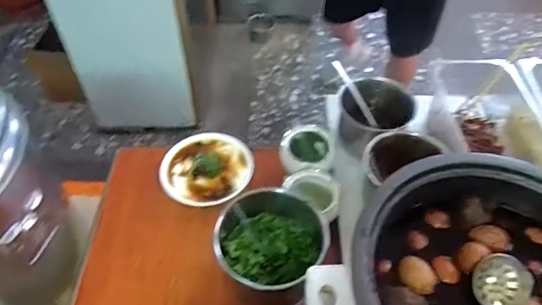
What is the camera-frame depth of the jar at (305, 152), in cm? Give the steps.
Opposite edges: (278, 152), (332, 152)
Physical size across the view ≈ 11.1 cm
Size in pixels = 332 - 278 = 54 px
Focal length ≈ 450 px
Distance from the camera = focal length * physical size / size in pixels = 450 * 11.1 / 54 = 92.5 cm
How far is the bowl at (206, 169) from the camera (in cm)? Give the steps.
Opposite edges: (158, 168), (254, 168)
Physical size across the view ≈ 18.7 cm
Size in pixels = 254 - 158 = 96 px
Distance from the camera = focal length * physical size / size in pixels = 450 * 18.7 / 96 = 87.7 cm
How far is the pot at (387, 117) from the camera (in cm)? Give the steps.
Opposite edges: (360, 78), (360, 158)
Physical size across the view ≈ 16.8 cm
Size in pixels = 158 - 78 = 80 px
Distance from the camera = focal length * physical size / size in pixels = 450 * 16.8 / 80 = 94.5 cm
